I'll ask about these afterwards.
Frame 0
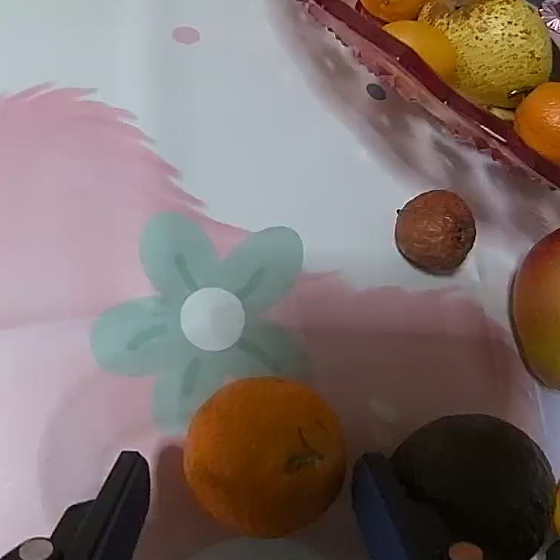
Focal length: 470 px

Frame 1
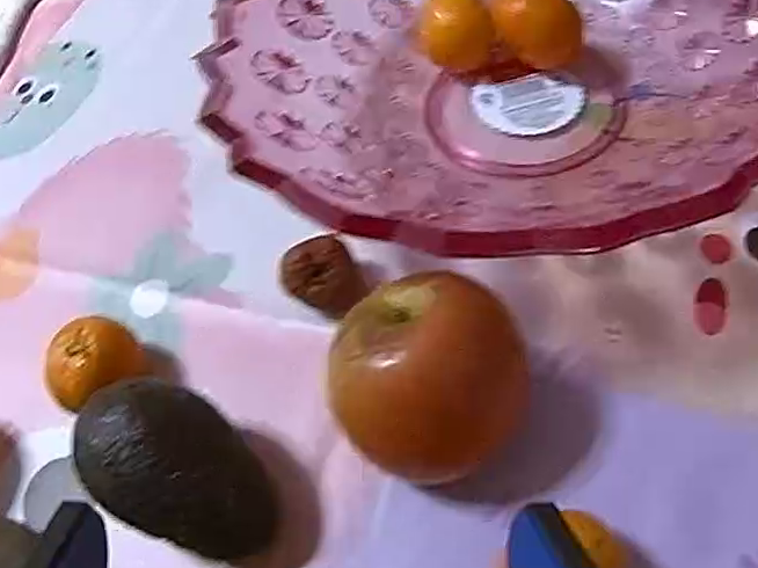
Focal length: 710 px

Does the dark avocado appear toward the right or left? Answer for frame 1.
Left
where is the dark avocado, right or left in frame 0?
Right
